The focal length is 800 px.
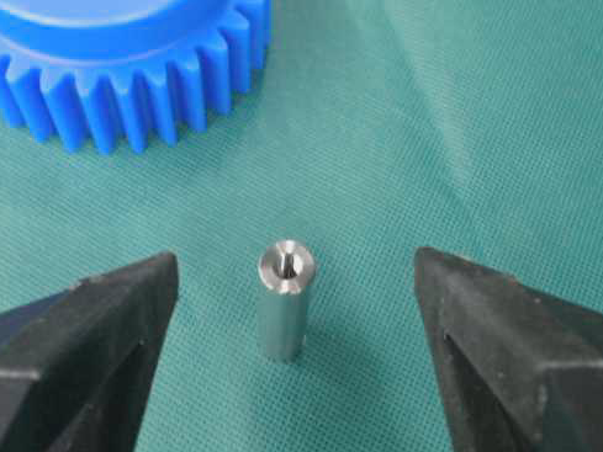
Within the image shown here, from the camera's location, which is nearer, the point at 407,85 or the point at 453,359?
the point at 453,359

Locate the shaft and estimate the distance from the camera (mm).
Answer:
(283, 299), 153 mm

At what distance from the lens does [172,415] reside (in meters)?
0.158

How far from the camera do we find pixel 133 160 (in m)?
0.186

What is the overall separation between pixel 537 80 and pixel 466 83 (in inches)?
0.69

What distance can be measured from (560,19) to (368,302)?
96 millimetres

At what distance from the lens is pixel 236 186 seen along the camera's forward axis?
7.20 inches

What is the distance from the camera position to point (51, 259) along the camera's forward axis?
0.568 feet

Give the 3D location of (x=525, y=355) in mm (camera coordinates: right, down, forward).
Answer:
(25, 15, 91)

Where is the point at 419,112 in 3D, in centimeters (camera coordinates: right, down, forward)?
(2.8, -2.7, 19.3)

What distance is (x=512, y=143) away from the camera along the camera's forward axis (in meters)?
0.189

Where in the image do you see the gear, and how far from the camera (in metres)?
[109, 22], 0.155 metres

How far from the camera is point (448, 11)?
0.685 ft

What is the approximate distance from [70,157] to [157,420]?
0.218 feet

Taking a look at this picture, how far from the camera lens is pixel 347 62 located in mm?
200

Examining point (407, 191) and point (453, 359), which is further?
point (407, 191)

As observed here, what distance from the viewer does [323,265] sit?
0.570 feet

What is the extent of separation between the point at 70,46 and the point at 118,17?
1.2 cm
